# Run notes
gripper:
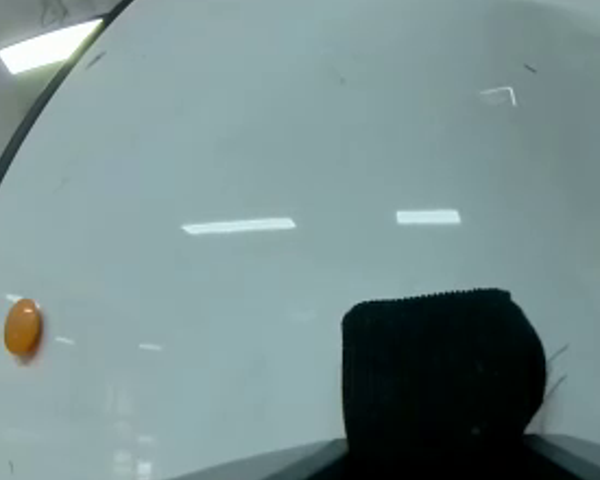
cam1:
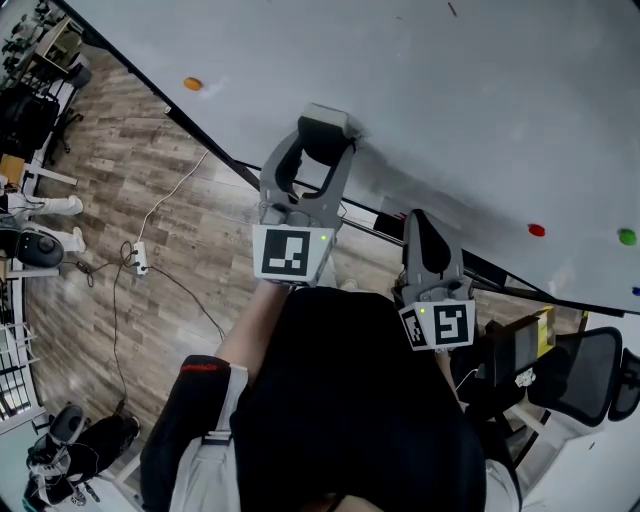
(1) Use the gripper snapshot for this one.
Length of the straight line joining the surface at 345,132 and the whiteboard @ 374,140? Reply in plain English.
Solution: Straight-line distance, the surface at 345,132 to the whiteboard @ 374,140: 0.7 inches.
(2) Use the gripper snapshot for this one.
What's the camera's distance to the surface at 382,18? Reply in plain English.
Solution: The z-distance from the camera to the surface at 382,18 is 8.9 inches.
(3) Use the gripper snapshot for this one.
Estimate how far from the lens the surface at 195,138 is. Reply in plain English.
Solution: The camera is separated from the surface at 195,138 by 7.7 inches.
